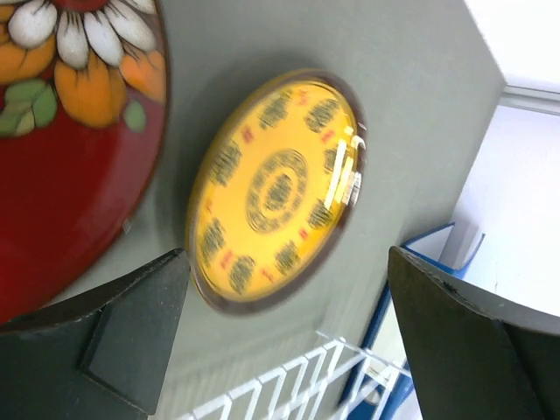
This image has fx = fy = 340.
(1) How far forward of the tool tip is the dark red flowered plate at pixel (84, 76), along the tool axis (cm)?
Solution: 1.5 cm from the fingertips.
(2) If the jaws kept going straight ahead, would they pass within 4.8 cm of the dark red flowered plate at pixel (84, 76)? Return a boolean.
Solution: false
